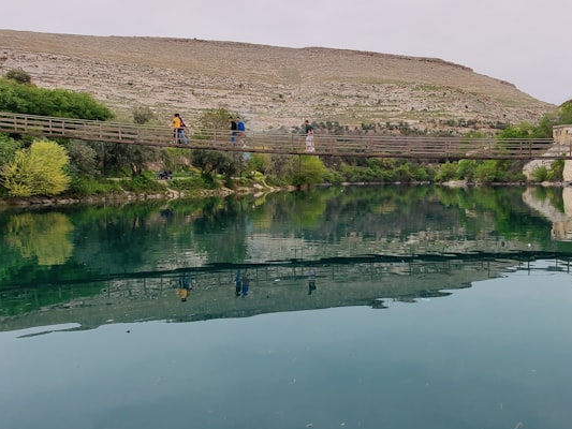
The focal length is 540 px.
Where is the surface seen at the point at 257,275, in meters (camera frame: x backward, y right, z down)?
(-13.96, -0.67, 1.53)

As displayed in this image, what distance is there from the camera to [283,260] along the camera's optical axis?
1622 centimetres

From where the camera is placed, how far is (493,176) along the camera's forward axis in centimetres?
7478

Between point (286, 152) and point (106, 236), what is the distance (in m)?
7.60

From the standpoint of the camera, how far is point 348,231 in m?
23.8

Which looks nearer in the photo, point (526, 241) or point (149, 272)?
point (149, 272)

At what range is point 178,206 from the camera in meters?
37.0

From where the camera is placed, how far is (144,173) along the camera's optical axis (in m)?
44.5

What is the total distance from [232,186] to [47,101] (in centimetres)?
1724

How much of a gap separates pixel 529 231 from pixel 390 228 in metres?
6.14

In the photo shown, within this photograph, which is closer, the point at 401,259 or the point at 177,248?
the point at 401,259

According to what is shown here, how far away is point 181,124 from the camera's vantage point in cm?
2243

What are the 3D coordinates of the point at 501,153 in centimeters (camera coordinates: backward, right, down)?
(-1917, 802, -226)

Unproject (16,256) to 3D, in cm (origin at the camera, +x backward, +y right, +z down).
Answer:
(-1682, -744, 119)

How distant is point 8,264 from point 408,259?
34.8 feet

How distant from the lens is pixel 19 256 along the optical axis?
1682 centimetres

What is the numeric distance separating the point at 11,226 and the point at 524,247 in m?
20.3

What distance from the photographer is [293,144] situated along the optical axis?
24.3 m

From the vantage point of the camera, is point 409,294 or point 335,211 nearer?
point 409,294

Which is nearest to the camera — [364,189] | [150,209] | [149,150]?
[150,209]

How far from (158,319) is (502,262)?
8.89 meters

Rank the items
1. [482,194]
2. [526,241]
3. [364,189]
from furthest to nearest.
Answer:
[364,189] > [482,194] > [526,241]

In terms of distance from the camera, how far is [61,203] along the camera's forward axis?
1413 inches
